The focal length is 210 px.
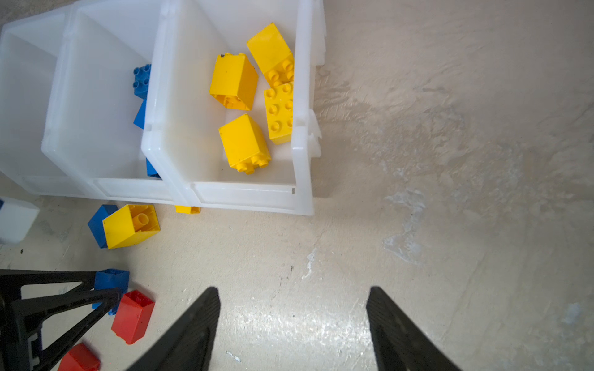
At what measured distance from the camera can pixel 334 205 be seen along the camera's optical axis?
0.648ft

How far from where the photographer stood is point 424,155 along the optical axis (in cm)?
18.2

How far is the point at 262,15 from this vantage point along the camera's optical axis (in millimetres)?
194

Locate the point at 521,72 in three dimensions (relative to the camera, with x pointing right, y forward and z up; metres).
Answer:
(0.187, 0.171, 0.085)

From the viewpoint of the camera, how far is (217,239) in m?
0.225

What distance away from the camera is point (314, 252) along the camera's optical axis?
7.78 inches

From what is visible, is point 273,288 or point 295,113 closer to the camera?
point 295,113

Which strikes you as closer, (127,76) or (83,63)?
(83,63)

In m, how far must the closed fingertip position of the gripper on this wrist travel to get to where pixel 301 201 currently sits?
0.079

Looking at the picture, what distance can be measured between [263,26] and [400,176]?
0.187 metres

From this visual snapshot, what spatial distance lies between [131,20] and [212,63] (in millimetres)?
91

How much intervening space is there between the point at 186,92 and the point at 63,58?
0.138m

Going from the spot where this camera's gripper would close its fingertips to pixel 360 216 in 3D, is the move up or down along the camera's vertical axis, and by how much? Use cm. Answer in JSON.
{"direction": "up", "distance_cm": 2.1}

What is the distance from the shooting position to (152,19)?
0.207 meters

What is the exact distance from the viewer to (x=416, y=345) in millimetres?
63

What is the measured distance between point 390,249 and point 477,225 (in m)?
0.068

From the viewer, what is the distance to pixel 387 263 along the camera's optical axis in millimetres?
181

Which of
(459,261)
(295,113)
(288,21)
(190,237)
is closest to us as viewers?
(295,113)

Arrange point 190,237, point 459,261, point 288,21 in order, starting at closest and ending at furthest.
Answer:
point 459,261 → point 288,21 → point 190,237

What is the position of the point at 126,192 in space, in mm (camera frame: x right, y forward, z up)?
(-172, 215, -10)

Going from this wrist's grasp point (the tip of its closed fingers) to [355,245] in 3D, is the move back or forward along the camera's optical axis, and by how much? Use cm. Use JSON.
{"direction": "forward", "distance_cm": 9.4}

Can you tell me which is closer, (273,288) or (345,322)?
(345,322)

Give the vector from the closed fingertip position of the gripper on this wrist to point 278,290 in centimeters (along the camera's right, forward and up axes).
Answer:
(-1.4, 10.8, -4.7)

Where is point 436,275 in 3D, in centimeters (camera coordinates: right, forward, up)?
(11.7, 17.0, -7.1)

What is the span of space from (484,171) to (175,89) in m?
0.257

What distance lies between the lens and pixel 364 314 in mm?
180

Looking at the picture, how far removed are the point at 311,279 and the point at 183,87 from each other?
194 mm
